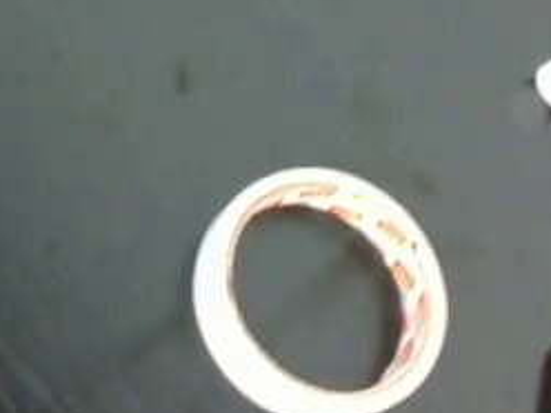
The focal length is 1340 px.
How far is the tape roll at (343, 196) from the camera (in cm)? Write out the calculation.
Physical size ≈ 9.3 cm
Opposite edges: (261, 179), (377, 412)
Size in pixels = √((377 − 261)² + (412 − 179)²) = 260 px
Depth = focal length × physical size ÷ size in pixels = 1340 × 9.3 ÷ 260 = 47.9 cm
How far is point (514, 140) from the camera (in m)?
0.571
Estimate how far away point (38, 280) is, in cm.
48.8
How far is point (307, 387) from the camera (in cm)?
49.2
